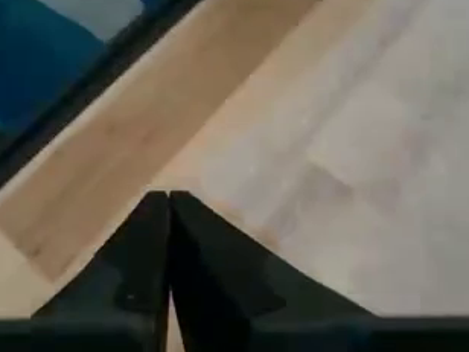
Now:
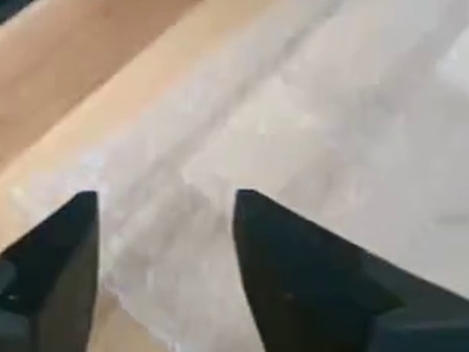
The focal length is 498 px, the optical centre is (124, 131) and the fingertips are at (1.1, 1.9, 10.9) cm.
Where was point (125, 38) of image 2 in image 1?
[246, 55]
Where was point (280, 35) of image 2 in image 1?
[369, 45]
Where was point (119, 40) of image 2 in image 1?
[242, 57]
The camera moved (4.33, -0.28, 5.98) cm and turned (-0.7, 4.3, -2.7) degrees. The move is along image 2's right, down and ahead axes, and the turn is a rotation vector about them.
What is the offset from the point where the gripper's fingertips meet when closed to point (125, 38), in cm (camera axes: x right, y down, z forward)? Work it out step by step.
Match in image 1: (246, 55)
Lens distortion: small
Corrected for the turn = (246, 55) rotated by (0.7, -4.3, 2.7) degrees = (211, 55)
Shift in x = 211 − 125 = 86 px
Pixels from centre = 211 − 124 = 87 px
Depth = (focal length × move right − pixels from centre × move ahead) / shift = (498 × 4.33 − 87 × 5.98) / 86 = (2156.34 − 520.26) / 86 = 1636.08 / 86 = 19.0 cm
Right of the camera = (x − centre x) × depth / focal length = (125 − 124) × 19.0 / 498 = 0.0 cm
Down from the camera = (y − centre y) × depth / focal length = (38 − 131) × 19.0 / 498 = -3.5 cm
Offset = (right, down, depth) − fingertips = (0.0, -3.5, 19.0) − (1.1, 1.9, 10.9) = (-1.1, -5.4, 8.1) cm
Is that point where the fingertips would close? no
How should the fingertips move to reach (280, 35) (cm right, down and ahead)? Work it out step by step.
Match in image 1: (369, 45)
Lens distortion: small
Corrected for the turn = (369, 45) rotated by (0.7, -4.3, 2.7) degrees = (328, 52)
Shift in x = 328 − 280 = 48 px
Pixels from centre = 328 − 124 = 204 px
Depth = (focal length × move right − pixels from centre × move ahead) / shift = (498 × 4.33 − 204 × 5.98) / 48 = (2156.34 − 1219.92) / 48 = 936.42 / 48 = 19.5 cm
Right of the camera = (x − centre x) × depth / focal length = (280 − 124) × 19.5 / 498 = 6.1 cm
Down from the camera = (y − centre y) × depth / focal length = (35 − 131) × 19.5 / 498 = -3.8 cm
Offset = (right, down, depth) − fingertips = (6.1, -3.8, 19.5) − (1.1, 1.9, 10.9) = (5.0, -5.7, 8.6) cm
Is that point where the fingertips would close? no
